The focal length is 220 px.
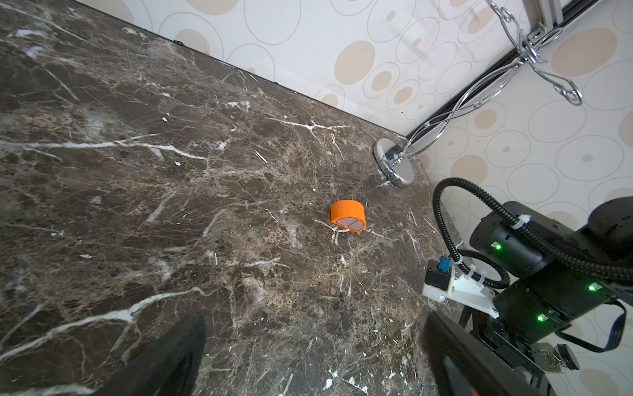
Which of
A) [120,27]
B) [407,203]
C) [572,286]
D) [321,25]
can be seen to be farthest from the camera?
[407,203]

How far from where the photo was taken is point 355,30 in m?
0.47

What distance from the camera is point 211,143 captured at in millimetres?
308

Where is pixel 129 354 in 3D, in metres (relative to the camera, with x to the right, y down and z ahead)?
(-0.145, 0.115, 0.173)

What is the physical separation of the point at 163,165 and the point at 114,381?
0.803 ft

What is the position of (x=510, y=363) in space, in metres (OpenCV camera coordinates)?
(0.237, 0.186, 0.266)

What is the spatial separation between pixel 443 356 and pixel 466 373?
12 mm

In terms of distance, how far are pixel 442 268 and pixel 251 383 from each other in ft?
0.93

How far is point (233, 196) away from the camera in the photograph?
0.29 meters

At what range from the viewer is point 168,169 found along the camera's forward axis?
258 mm

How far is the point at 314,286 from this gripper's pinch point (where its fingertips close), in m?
0.21

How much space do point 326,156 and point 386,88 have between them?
0.34 meters

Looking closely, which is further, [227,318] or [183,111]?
[183,111]

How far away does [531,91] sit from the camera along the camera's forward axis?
0.62 meters

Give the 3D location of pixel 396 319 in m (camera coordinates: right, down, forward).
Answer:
(0.136, 0.186, 0.361)

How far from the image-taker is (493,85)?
67.4 cm

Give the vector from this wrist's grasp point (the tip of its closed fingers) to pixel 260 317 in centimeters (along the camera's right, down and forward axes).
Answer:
(-5.8, 7.2, 14.7)

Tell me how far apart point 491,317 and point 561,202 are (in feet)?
1.72

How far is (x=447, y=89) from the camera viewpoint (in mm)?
714

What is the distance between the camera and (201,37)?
0.40m

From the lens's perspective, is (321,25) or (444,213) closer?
(321,25)

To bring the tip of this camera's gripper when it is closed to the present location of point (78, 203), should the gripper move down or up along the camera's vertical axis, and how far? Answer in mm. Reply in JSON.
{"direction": "up", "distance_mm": 46}

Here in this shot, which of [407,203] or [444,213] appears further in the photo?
[444,213]

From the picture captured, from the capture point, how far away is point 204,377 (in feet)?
0.63

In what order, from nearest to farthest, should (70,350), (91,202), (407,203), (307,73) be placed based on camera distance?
(70,350) → (91,202) → (307,73) → (407,203)

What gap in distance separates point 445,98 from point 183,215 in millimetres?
846

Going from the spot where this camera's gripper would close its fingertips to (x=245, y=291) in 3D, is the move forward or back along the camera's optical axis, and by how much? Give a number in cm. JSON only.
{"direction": "forward", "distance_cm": 15.1}
